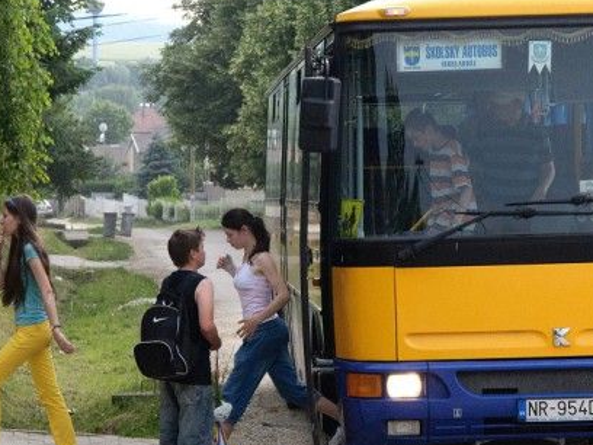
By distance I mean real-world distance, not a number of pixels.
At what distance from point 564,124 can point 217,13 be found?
60.3 m

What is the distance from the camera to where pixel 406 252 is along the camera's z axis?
10.4 meters

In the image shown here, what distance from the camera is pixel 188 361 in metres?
10.8

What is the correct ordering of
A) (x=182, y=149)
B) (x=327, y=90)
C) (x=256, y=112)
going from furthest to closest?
(x=182, y=149)
(x=256, y=112)
(x=327, y=90)

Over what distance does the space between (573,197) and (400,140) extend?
102cm

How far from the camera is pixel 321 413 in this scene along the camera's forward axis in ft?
40.2

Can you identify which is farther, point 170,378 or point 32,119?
point 32,119

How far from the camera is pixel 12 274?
1118 cm

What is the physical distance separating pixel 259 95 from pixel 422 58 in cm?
4408

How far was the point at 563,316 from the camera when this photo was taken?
10455 millimetres

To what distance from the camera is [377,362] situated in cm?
1048

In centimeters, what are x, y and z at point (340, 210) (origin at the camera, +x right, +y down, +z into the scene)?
(25, -7, 1068)

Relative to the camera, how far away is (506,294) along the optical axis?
10.4 metres

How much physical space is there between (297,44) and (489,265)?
127 ft

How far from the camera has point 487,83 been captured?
1063 cm

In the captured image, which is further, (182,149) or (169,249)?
(182,149)

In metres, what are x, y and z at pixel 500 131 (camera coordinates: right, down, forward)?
(1.15, -0.51, 10.62)

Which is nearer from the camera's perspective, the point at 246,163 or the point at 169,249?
the point at 169,249

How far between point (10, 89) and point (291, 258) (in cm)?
477

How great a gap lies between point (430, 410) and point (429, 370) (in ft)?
0.74

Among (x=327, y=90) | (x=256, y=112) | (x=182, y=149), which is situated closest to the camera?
(x=327, y=90)

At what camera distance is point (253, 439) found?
14.9m

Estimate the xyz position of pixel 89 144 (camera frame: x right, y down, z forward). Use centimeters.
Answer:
(-530, -199, 4841)
